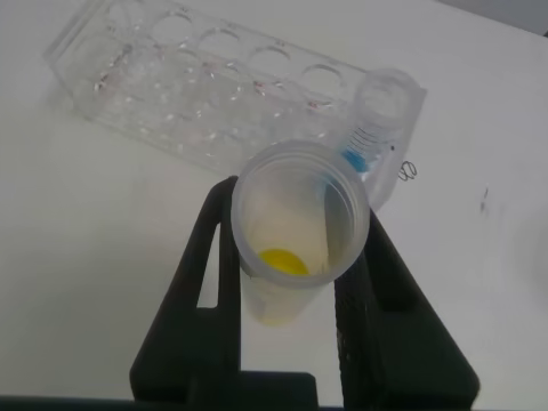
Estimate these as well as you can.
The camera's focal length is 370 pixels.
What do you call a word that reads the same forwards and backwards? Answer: A word that reads the same in both directions is called a palindrome.
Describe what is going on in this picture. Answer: A black gripper is holding a clear tube with something yellow at the bottom above a white surface. Behind it is a clear plastic rack with round holes, and another clear tube with something blue inside stands at one end of it.
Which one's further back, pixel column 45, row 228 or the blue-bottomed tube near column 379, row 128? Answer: pixel column 45, row 228
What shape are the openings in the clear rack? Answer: The openings in the rack are round.
